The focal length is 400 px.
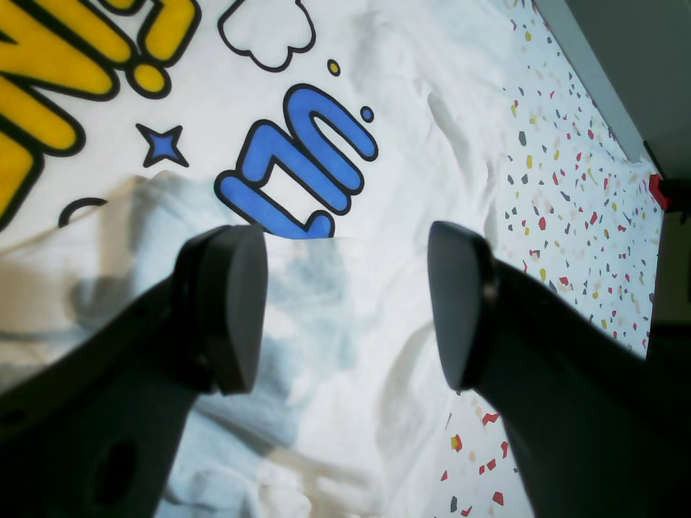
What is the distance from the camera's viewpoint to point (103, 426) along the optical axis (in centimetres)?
6.1

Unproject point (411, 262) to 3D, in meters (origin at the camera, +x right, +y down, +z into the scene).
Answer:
(0.045, 0.002, 0.271)

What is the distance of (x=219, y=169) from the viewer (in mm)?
202

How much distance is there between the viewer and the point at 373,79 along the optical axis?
271 mm

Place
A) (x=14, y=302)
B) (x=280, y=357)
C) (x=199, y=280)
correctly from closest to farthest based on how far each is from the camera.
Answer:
(x=199, y=280)
(x=14, y=302)
(x=280, y=357)

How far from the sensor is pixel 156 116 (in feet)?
0.613

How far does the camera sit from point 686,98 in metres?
0.482

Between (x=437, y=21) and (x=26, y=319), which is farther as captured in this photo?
(x=437, y=21)

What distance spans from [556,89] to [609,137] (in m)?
0.120

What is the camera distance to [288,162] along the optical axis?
0.740 ft

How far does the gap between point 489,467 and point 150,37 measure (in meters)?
0.350

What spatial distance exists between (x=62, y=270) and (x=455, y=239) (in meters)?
0.155

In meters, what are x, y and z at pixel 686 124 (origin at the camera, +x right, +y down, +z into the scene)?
(0.434, -0.171, 0.505)

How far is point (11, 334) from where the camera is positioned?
0.146 metres

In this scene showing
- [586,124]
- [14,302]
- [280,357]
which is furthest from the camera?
[586,124]

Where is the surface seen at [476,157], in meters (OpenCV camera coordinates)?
(0.106, -0.082, 0.323)

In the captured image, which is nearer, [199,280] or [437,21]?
[199,280]

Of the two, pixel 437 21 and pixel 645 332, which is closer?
pixel 437 21

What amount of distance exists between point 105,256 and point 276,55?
147mm

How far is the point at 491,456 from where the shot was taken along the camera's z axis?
0.988 ft

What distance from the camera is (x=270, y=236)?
8.40 inches

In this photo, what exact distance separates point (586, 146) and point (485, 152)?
0.653ft

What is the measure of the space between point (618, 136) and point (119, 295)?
1.912ft
